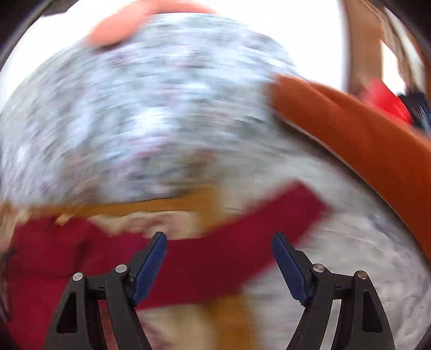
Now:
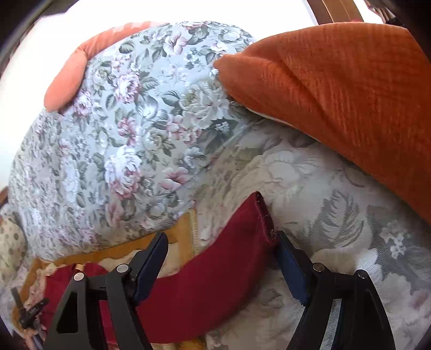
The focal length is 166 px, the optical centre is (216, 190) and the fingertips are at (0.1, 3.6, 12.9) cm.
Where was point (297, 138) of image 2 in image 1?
[315, 150]
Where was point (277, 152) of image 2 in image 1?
[303, 157]
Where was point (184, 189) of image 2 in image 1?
[206, 164]
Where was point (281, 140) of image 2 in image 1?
[305, 150]
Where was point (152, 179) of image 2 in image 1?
[174, 147]
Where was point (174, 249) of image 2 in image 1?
[191, 216]
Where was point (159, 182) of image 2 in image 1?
[181, 152]
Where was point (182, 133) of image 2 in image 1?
[218, 117]
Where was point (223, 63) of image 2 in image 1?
[291, 84]
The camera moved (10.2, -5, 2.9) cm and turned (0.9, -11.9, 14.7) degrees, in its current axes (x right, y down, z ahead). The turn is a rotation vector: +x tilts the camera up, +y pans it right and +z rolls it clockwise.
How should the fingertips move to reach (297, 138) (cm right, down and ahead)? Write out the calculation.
Match in image 1: (315, 150)
Lens distortion: too large to triangulate
Depth ≈ 18.6 cm
Right of the camera ≈ 10.3 cm
Down from the camera ≈ -6.7 cm
Offset = (right, down, depth) − fingertips = (10.3, -6.7, 18.6) − (0.1, 3.6, 12.9) = (10.2, -10.3, 5.7) cm
Would the fingertips close on that exact spot? no
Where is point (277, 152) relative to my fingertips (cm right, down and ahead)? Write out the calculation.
Match in image 1: (303, 157)
Lens distortion: too large to triangulate
Depth ≈ 19.6 cm
Right of the camera ≈ 7.6 cm
Down from the camera ≈ -4.8 cm
Offset = (right, down, depth) − fingertips = (7.6, -4.8, 19.6) − (0.1, 3.6, 12.9) = (7.5, -8.4, 6.7) cm
Would the fingertips close on that exact spot? no
